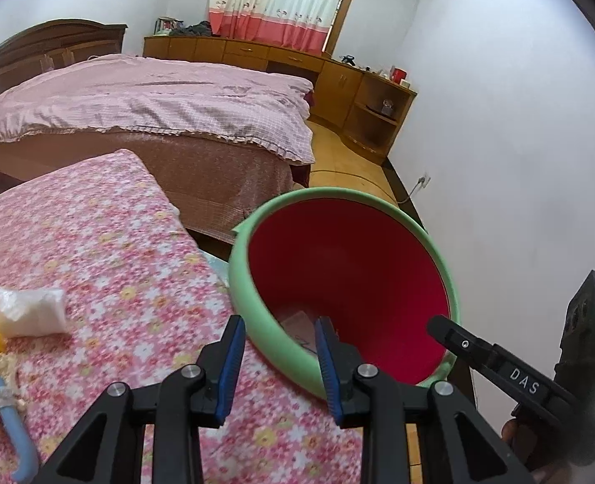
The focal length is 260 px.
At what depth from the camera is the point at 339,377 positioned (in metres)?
0.074

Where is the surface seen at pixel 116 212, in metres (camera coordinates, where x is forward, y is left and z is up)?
(0.210, 0.180, 0.033)

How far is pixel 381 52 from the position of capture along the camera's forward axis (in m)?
2.356

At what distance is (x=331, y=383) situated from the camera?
79 millimetres

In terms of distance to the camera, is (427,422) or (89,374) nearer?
(427,422)

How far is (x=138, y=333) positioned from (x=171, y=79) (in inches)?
54.07

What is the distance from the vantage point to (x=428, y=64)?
5.236 ft

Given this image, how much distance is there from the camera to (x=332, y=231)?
1.073 ft

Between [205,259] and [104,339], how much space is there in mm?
109

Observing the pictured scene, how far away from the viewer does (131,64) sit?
53.45 inches

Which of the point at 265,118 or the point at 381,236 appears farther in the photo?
the point at 265,118

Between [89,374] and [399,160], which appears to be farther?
[399,160]

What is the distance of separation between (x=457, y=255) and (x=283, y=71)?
256.8cm

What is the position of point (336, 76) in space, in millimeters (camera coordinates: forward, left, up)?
(2327, -434, 1782)

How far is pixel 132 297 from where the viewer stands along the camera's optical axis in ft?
0.511

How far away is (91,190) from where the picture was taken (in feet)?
0.731

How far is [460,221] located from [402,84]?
5.416ft

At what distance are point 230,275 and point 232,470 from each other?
13.5cm

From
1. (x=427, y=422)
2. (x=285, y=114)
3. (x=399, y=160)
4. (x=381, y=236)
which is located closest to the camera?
(x=427, y=422)

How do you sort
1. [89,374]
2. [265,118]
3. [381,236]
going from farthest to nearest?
[265,118], [381,236], [89,374]

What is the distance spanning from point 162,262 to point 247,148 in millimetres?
543

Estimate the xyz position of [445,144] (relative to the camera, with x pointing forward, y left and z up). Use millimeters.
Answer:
(1318, -920, 610)

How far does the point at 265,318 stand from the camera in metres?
0.155
